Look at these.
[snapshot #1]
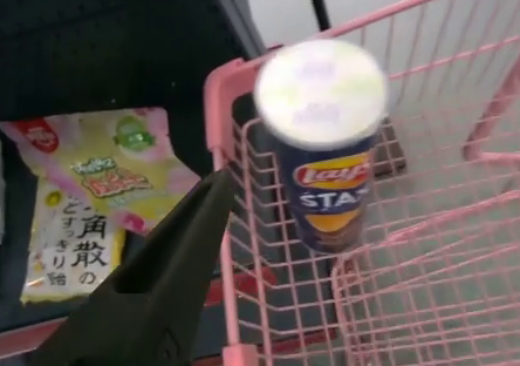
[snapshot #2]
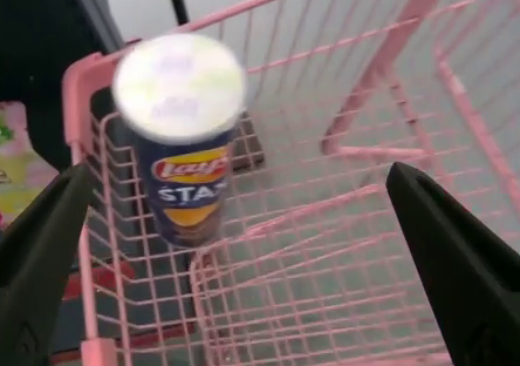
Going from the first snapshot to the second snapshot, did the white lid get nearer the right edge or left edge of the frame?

Left edge.

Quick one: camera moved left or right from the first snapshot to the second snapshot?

Right.

